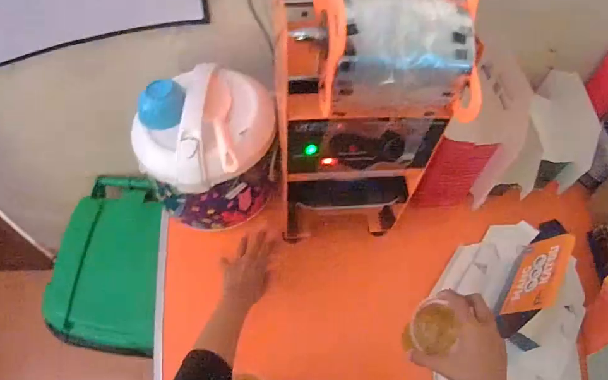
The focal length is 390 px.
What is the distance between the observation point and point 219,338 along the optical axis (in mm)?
506

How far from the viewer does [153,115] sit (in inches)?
22.81

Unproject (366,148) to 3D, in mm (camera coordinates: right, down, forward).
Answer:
(79, -54, 487)

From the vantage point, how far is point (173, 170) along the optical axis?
58.0 cm

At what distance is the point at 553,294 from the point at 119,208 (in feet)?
3.411

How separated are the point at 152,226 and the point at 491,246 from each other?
828 millimetres

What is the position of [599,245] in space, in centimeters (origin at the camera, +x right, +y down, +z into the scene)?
(71.1, 10.9, 72.5)

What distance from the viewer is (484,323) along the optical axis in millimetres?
416

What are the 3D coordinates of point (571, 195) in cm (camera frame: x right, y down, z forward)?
(64.8, -0.5, 77.9)

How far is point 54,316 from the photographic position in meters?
0.844

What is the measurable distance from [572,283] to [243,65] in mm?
823

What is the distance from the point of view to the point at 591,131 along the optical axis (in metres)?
0.645

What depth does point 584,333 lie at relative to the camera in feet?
2.049

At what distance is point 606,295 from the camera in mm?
582

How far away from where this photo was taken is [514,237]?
76.3 cm

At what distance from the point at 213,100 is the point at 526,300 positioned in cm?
62.5
